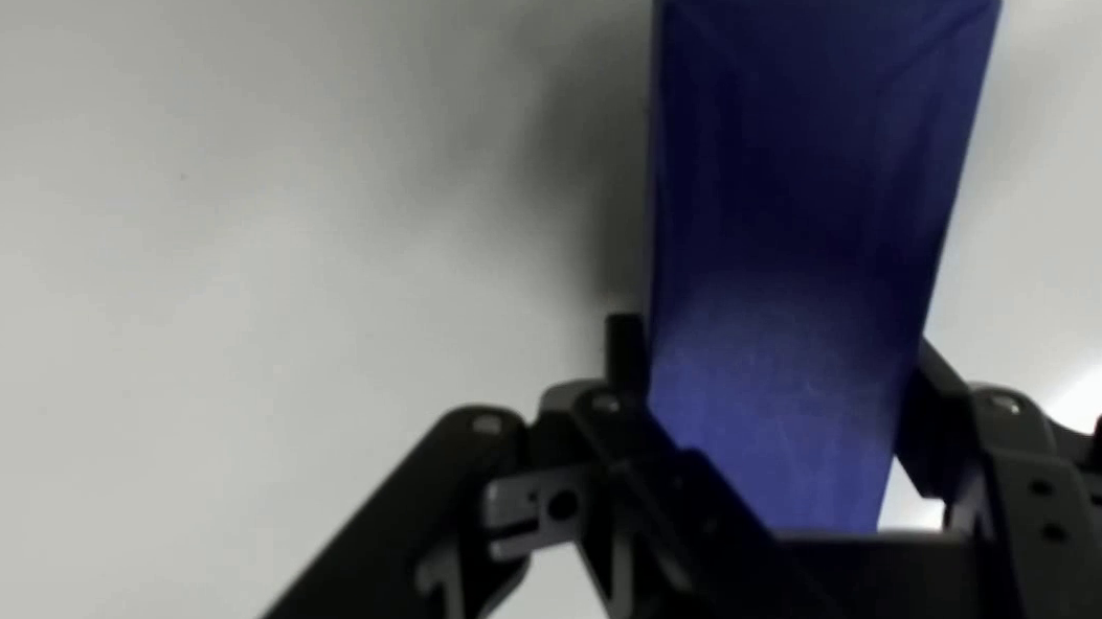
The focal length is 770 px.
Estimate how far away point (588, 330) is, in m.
0.19
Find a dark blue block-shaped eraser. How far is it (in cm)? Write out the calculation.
Position in the image: (824, 54)
Endpoints: (653, 240), (940, 249)
Size in pixels = sqrt((940 - 653)^2 + (249 - 240)^2) = 287 px
Real size ≈ 4.9 cm
Depth = focal length * real size / size in pixels = 770 * 4.9 / 287 = 13.1 cm
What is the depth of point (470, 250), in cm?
18.1
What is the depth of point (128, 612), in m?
0.21
